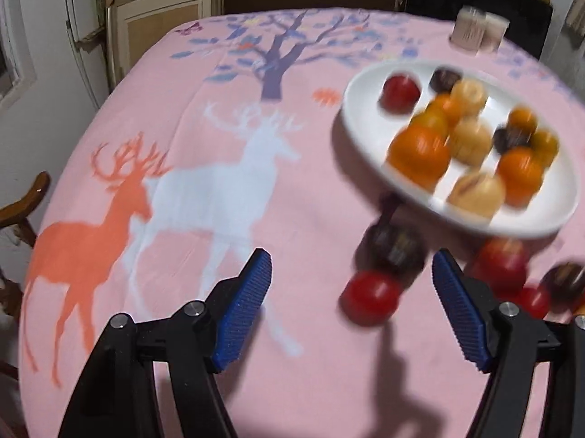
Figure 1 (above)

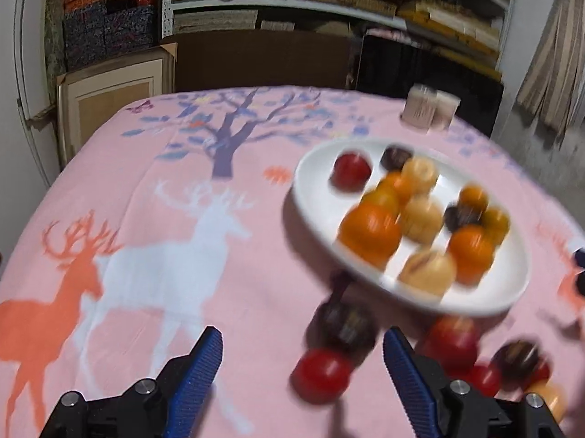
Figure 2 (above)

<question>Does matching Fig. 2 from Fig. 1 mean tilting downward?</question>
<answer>no</answer>
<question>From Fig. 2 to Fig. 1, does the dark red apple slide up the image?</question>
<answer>yes</answer>
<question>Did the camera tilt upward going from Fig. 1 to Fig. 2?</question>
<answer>yes</answer>
